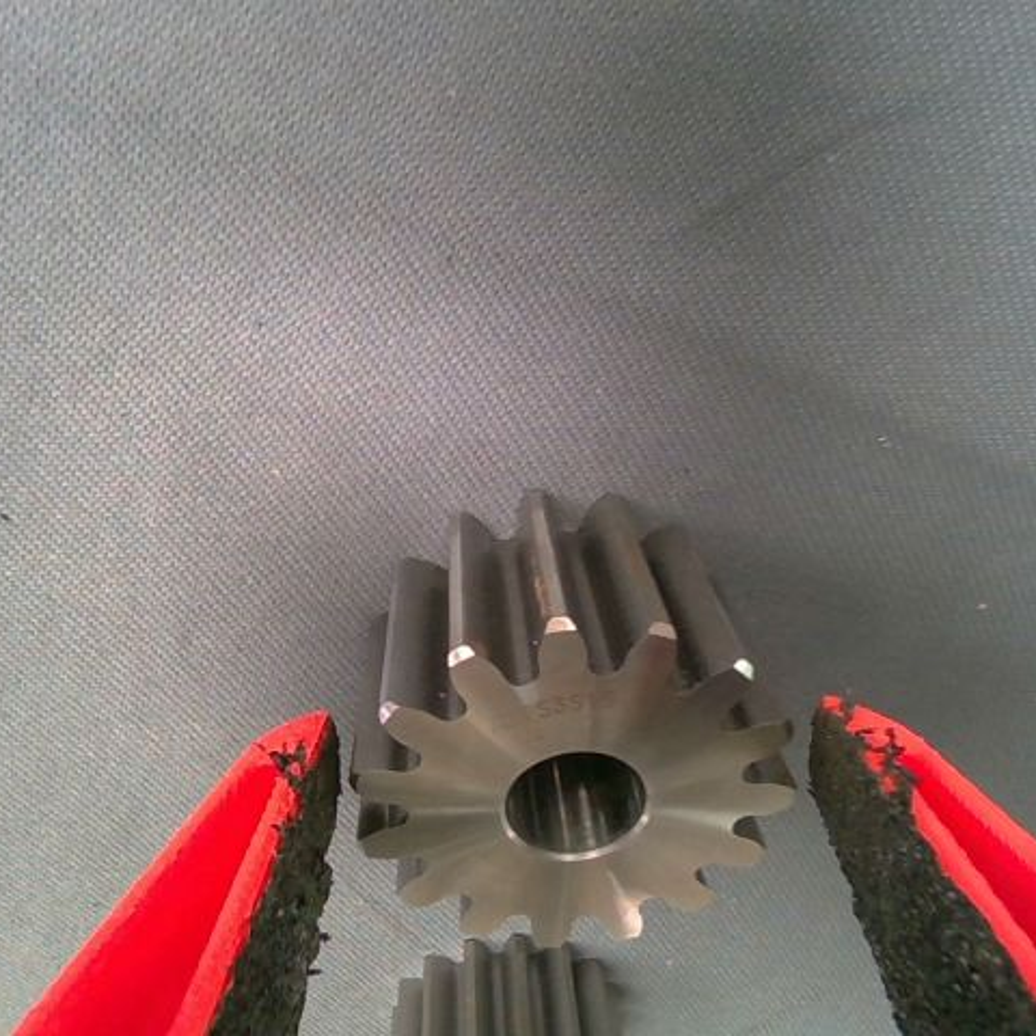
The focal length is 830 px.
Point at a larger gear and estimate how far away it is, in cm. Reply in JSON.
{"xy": [570, 732], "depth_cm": 8.2}
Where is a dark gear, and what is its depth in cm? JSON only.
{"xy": [506, 998], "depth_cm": 13.6}
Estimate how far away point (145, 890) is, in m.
0.065
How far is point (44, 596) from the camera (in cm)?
10.7
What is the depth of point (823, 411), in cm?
9.9
